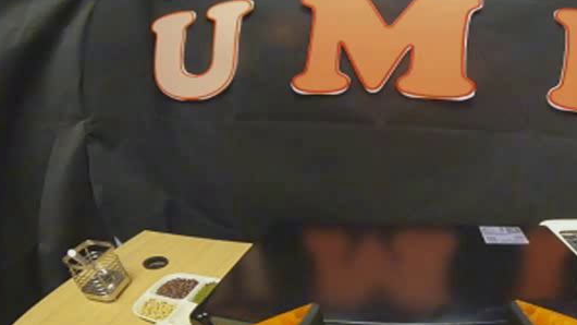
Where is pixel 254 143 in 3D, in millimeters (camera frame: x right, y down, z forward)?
(-90, -56, 913)

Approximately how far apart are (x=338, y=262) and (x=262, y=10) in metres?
0.761

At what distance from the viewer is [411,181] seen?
77.9 cm

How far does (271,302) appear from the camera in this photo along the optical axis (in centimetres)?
25.9

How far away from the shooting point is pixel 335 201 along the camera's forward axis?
0.860m

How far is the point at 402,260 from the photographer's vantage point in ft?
1.033

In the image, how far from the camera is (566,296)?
0.201 meters

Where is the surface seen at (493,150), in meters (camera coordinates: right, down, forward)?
(0.445, -0.035, 0.694)

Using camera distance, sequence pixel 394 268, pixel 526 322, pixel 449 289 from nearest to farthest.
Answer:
pixel 526 322
pixel 449 289
pixel 394 268

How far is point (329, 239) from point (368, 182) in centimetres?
46.0

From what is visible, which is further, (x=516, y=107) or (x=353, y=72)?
(x=353, y=72)

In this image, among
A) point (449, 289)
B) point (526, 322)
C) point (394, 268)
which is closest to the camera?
point (526, 322)

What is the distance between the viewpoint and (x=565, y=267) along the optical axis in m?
0.249

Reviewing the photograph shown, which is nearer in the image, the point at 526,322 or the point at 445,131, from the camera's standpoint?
the point at 526,322

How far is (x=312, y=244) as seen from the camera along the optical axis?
1.226 feet

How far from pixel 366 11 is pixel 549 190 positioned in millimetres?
647

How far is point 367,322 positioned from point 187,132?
87.5 centimetres

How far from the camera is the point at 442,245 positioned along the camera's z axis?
33.7cm

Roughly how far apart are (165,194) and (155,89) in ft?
1.171

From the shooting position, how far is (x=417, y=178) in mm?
772

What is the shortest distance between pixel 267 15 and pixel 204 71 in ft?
0.763

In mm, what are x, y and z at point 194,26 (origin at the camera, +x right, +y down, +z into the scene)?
(-298, -427, 923)

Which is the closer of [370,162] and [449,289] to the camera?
[449,289]
